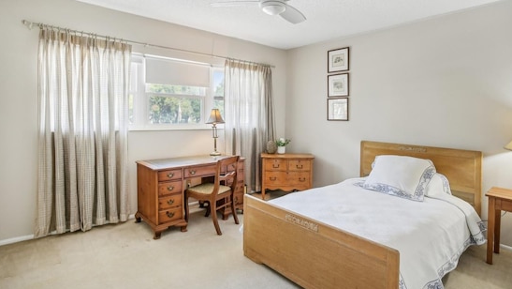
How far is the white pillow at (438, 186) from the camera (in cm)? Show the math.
Endpoints: (425, 192), (451, 192)
True size ~ 27.9 cm
Size in the image = 451 - 425 = 26 px
Focal length ~ 280 px
Depth = focal length * true size / size in the image = 280 * 27.9 / 26 = 300.5 cm
